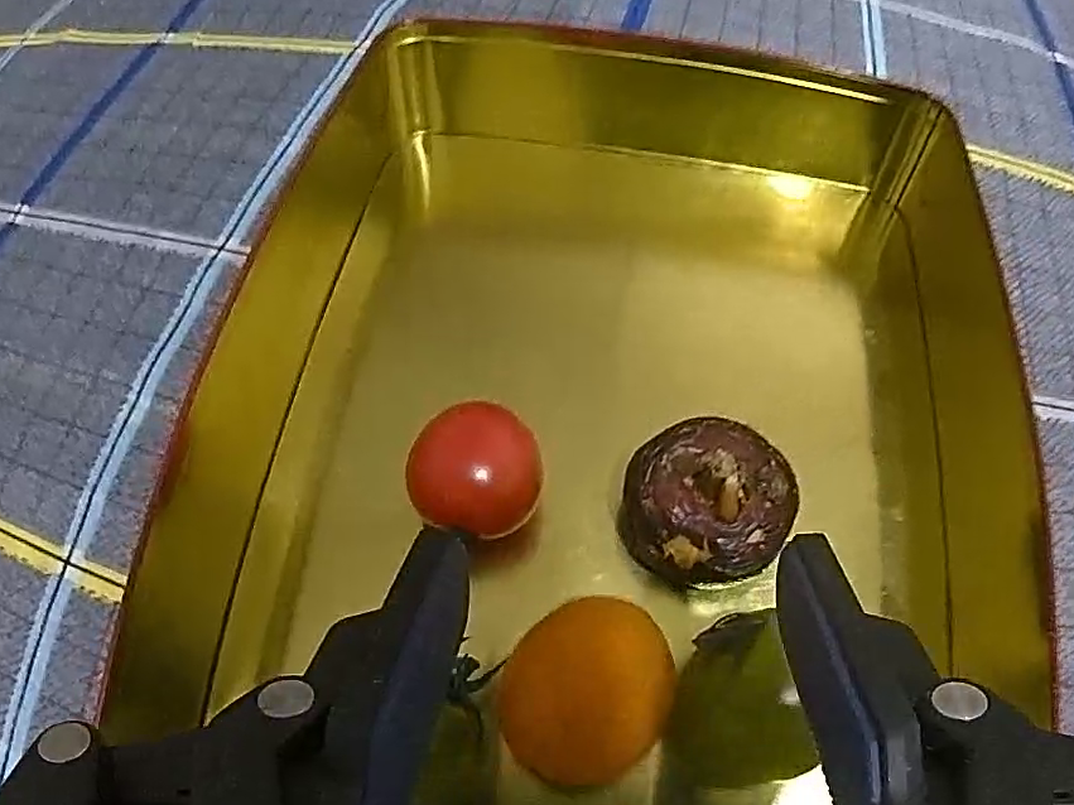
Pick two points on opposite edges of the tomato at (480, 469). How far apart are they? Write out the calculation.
Physical size ≈ 3.0 cm
Edges: (409, 449), (541, 486)
Size in the image = √((541 - 409)² + (486 - 449)²) = 137 px
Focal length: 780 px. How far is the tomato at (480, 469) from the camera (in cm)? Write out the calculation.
Depth = focal length × physical size / size in the image = 780 × 3.0 / 137 = 17.1 cm
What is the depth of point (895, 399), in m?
0.210
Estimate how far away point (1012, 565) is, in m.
0.149
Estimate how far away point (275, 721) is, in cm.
7.1
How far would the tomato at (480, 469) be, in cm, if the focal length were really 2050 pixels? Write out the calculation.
Depth = focal length × physical size / size in the image = 2050 × 3.0 / 137 = 44.9 cm
